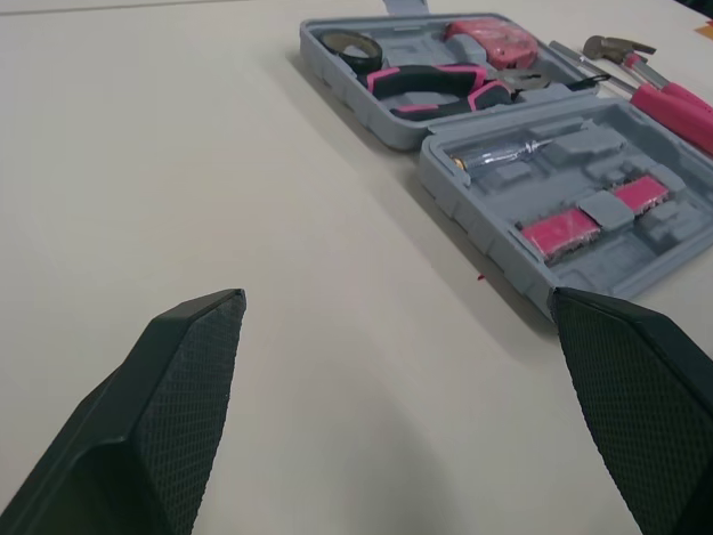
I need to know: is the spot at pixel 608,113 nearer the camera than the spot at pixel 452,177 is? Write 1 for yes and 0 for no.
0
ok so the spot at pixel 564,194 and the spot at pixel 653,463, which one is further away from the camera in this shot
The spot at pixel 564,194.
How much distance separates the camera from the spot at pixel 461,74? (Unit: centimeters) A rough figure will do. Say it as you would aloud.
Twenty-eight centimetres.
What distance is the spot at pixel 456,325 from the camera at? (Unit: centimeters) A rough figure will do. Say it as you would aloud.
Eighteen centimetres.
